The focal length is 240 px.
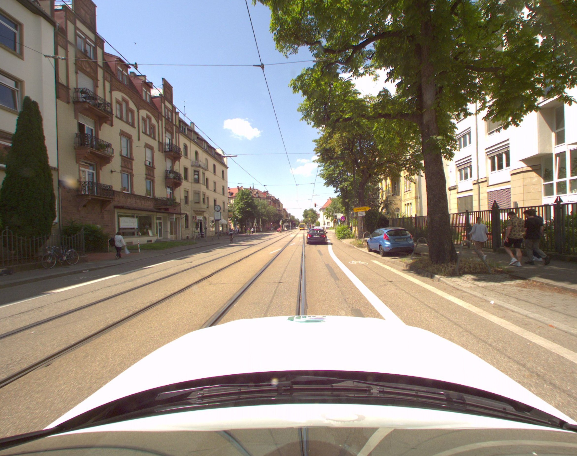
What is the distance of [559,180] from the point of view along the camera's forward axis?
13.2 metres

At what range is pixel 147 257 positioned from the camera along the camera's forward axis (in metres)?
15.1

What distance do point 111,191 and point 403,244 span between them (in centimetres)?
2439

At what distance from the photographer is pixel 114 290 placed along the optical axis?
6.70 metres

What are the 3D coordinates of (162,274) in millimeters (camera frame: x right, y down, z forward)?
(-4355, 1593, 8617)

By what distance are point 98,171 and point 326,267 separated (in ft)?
72.5

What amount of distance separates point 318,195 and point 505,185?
3832 cm

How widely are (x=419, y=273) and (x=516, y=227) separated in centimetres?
329

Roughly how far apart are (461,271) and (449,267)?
1.19ft

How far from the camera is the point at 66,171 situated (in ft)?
60.3

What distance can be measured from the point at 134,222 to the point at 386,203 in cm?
3273

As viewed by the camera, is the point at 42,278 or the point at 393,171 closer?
the point at 42,278

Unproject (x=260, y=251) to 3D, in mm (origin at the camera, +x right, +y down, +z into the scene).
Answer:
(-1771, 1517, 15658)

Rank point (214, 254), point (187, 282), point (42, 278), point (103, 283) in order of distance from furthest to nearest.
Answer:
point (214, 254) > point (42, 278) > point (103, 283) > point (187, 282)

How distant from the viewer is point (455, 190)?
71.9 ft

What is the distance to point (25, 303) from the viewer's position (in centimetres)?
584

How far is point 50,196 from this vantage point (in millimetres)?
11695

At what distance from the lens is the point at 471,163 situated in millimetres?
19835

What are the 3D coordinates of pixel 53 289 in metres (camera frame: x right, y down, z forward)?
(-6.61, 1.71, 7.21)

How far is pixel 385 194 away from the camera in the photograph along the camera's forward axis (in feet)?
121

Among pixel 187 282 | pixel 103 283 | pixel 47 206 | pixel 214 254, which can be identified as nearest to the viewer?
pixel 187 282

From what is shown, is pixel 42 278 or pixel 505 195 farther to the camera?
pixel 505 195

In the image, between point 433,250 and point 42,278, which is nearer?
point 433,250
